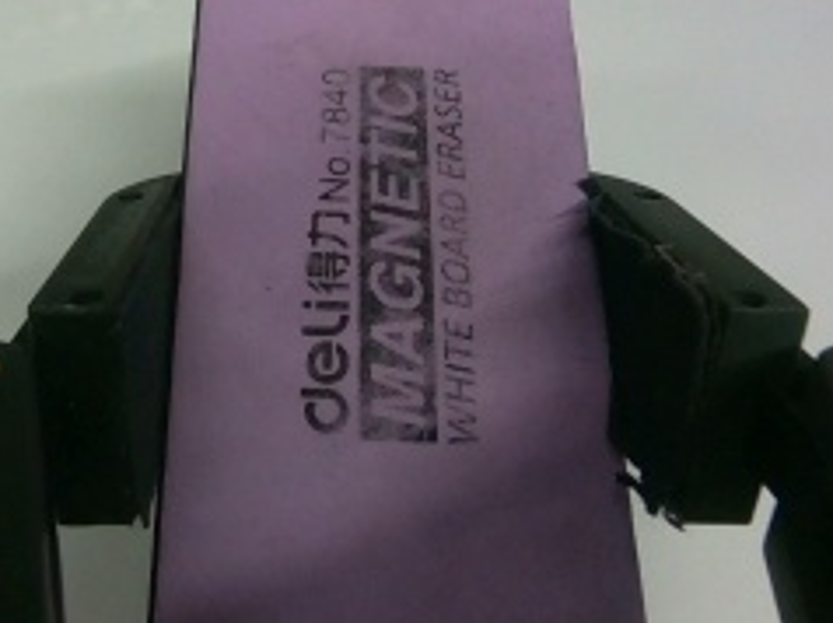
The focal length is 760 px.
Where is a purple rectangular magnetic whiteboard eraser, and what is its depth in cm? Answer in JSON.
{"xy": [393, 495], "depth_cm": 7.4}
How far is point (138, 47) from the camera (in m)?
0.182
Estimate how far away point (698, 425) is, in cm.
6.7
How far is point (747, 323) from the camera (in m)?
0.064
